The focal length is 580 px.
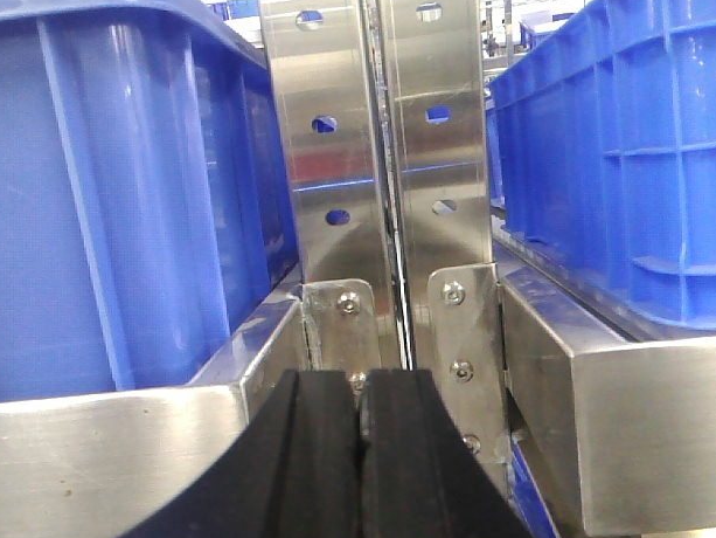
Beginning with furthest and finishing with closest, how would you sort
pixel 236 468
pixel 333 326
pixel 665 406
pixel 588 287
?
1. pixel 588 287
2. pixel 333 326
3. pixel 665 406
4. pixel 236 468

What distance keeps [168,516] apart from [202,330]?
21.5 centimetres

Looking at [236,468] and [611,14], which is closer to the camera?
[236,468]

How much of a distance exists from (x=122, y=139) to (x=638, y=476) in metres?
0.23

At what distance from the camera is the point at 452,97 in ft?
0.91

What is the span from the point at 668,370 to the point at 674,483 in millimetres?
40

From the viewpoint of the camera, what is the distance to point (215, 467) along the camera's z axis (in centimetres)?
7.9

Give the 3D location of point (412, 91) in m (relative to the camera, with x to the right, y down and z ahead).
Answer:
(0.026, -0.084, 0.272)

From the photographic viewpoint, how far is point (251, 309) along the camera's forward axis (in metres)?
0.33

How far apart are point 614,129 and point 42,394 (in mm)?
296

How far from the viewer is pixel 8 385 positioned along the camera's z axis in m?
0.24

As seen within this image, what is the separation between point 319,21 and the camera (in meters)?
0.28

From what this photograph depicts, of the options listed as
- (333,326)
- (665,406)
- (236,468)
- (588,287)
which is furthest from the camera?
(588,287)

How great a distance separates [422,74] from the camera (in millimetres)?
270

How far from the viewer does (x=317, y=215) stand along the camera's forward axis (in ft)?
0.98

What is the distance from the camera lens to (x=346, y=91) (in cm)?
24.8

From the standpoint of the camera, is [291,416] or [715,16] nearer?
[291,416]

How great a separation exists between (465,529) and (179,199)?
0.22m

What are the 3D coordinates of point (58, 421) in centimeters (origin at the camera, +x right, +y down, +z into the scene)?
(-10.9, 5.5, 21.1)

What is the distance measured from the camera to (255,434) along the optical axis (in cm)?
8.9

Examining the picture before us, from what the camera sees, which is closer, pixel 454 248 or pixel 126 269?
pixel 126 269

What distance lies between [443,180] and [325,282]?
8.1 cm

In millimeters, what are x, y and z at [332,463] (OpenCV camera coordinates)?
(-4, 28, 84)
